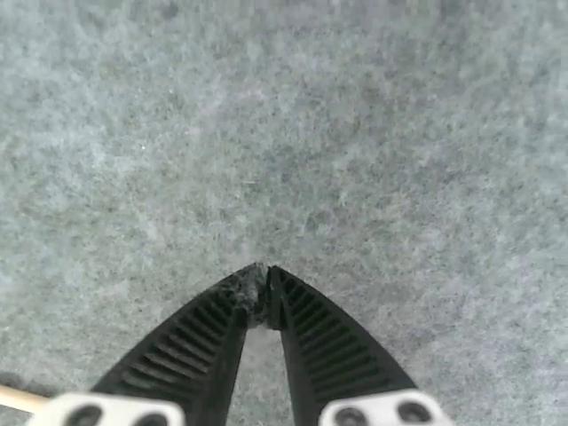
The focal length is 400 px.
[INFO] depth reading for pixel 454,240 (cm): 14.4
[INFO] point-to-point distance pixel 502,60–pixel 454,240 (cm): 6.2
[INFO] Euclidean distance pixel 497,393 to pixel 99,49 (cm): 18.8
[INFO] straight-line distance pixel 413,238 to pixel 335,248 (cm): 2.8
